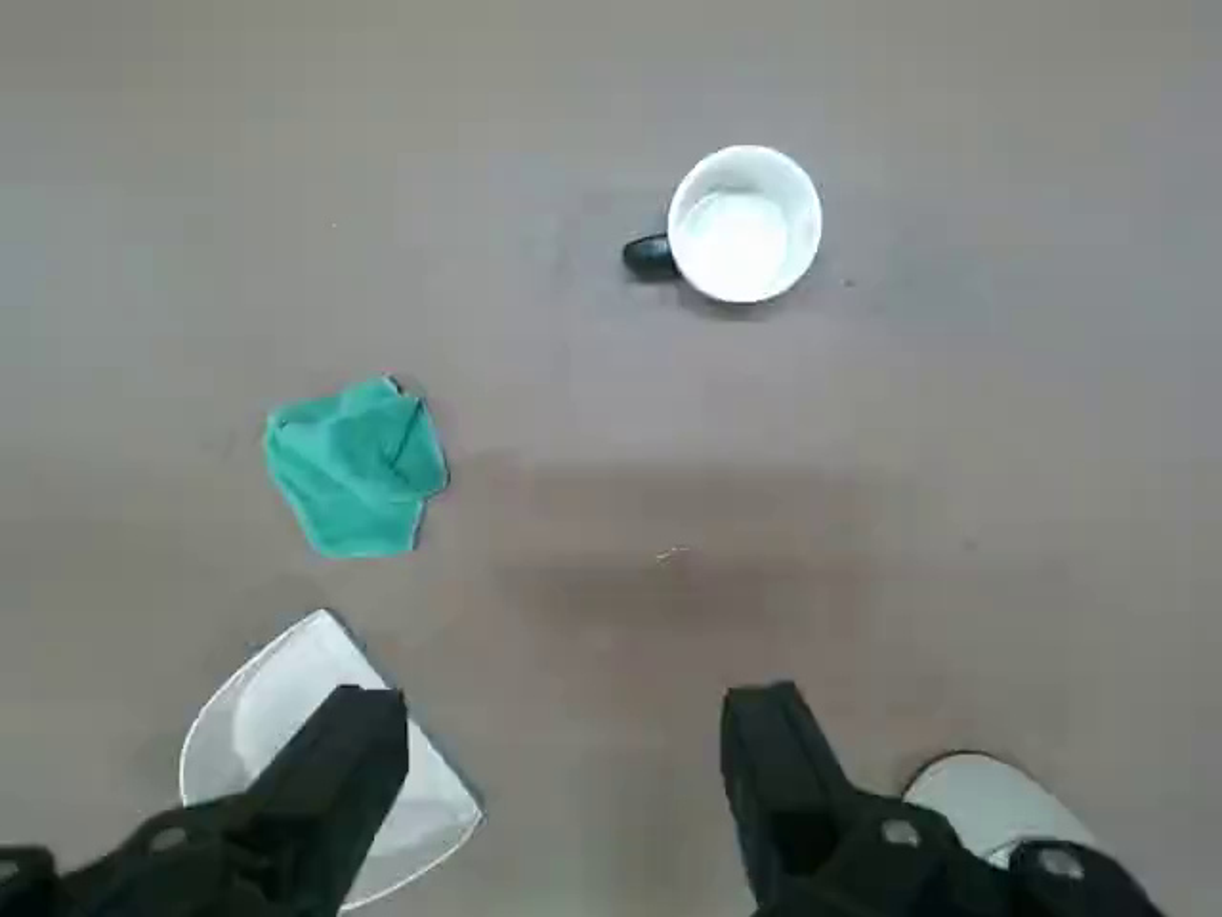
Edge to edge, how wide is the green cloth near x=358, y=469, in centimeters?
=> 12.8 centimeters
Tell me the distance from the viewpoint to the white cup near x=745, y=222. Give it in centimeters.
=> 52.6 centimeters
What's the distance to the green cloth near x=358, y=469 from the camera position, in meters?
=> 0.547 meters
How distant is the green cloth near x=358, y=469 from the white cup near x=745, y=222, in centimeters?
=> 33.5 centimeters
